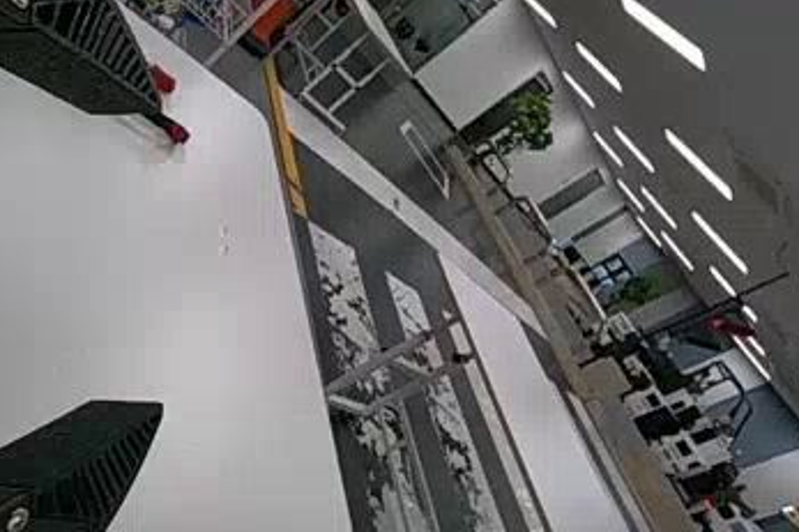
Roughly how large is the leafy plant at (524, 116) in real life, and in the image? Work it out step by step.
Physical size ≈ 81.9 cm
Edges: (524, 93), (524, 148)
Size in the image = 148 - 93 = 55 px
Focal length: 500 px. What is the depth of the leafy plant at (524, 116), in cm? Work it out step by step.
Depth = focal length · physical size / size in the image = 500 · 81.9 / 55 = 744.5 cm
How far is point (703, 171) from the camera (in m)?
5.678
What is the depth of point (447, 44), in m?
7.245
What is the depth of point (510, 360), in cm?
144.2
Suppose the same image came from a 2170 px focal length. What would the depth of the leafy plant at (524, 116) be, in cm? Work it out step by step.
Depth = focal length · physical size / size in the image = 2170 · 81.9 / 55 = 3231.3 cm
